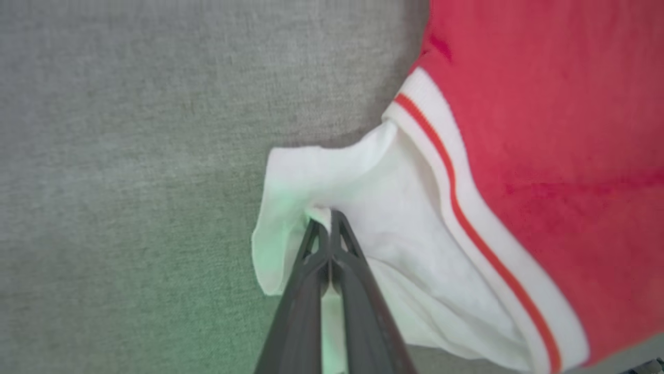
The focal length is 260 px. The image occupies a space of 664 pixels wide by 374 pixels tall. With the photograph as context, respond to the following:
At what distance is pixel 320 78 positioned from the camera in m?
0.096

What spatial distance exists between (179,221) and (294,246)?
0.043 meters

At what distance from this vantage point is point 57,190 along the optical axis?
0.088 metres

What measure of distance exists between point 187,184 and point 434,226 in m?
0.094

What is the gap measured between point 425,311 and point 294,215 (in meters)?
0.063

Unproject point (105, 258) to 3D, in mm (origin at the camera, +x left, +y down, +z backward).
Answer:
(83, 29, -91)

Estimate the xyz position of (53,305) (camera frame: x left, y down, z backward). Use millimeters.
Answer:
(105, 48, -90)

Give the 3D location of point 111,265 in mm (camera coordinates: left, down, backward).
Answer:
(81, 32, -92)

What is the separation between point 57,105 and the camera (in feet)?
0.287

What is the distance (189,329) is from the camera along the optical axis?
9.8 cm

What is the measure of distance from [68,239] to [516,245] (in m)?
0.171

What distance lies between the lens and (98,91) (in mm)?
89

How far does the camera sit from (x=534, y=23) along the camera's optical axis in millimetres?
98

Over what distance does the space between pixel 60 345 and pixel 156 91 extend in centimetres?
10.6

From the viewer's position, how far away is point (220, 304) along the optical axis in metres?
0.098

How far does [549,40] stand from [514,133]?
41 millimetres

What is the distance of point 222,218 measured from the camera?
0.095 metres

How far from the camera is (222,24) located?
0.303 feet
